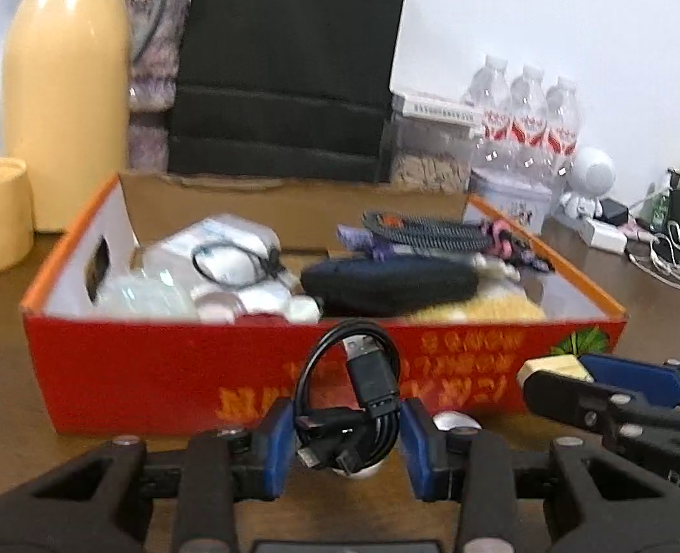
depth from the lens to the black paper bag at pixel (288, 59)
52.2 cm.
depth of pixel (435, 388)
23.9 cm.
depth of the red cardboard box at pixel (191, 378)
20.2 cm.
